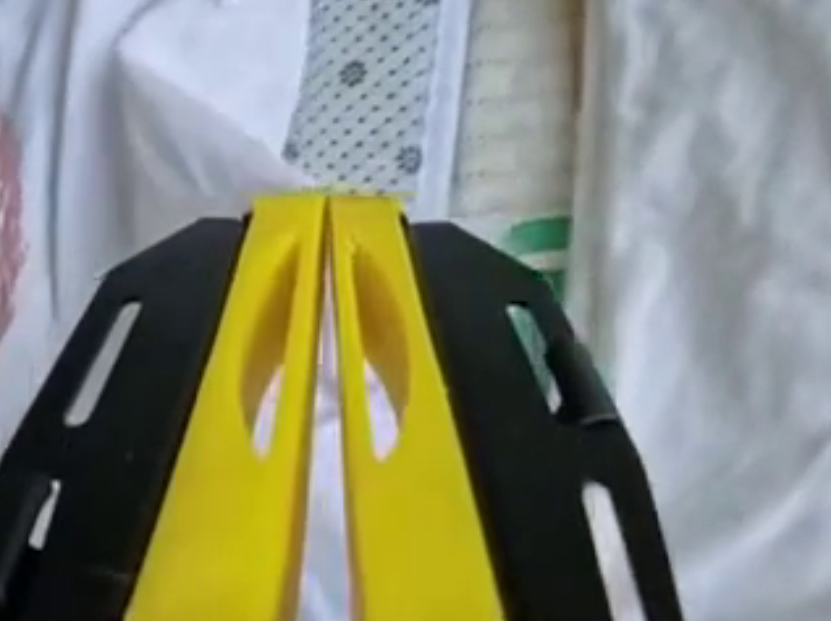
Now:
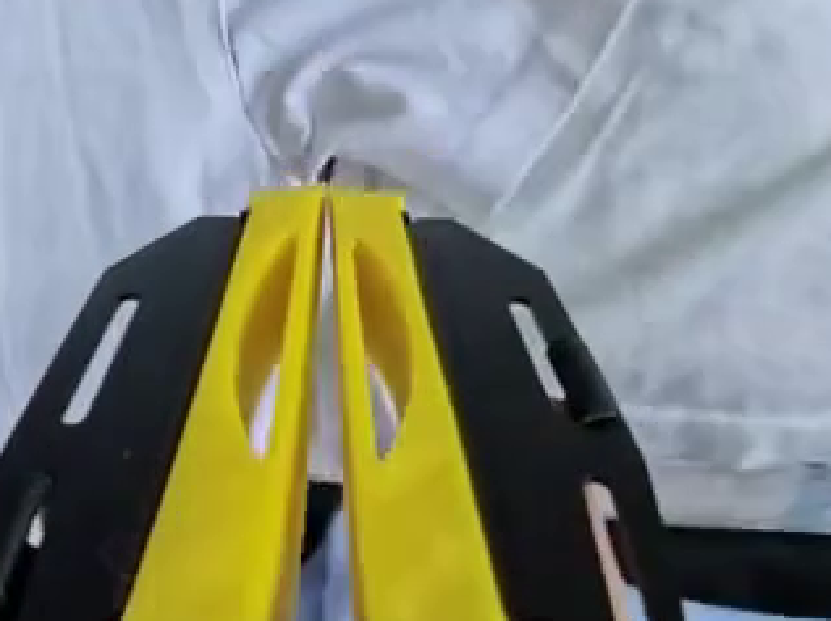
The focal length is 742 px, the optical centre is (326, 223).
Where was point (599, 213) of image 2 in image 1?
[802, 541]
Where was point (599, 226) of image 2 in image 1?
[800, 554]
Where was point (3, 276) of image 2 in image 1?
hidden
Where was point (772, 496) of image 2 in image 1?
out of view
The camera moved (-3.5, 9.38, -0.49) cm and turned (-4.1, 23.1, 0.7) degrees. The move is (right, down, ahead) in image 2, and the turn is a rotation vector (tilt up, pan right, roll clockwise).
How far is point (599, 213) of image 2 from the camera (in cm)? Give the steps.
Match in image 1: (802, 541)
Lens distortion: too large to triangulate
Depth by eye ≈ 26.2 cm
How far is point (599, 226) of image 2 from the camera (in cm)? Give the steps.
Match in image 1: (800, 554)
Lens distortion: too large to triangulate
Depth by eye ≈ 26.1 cm
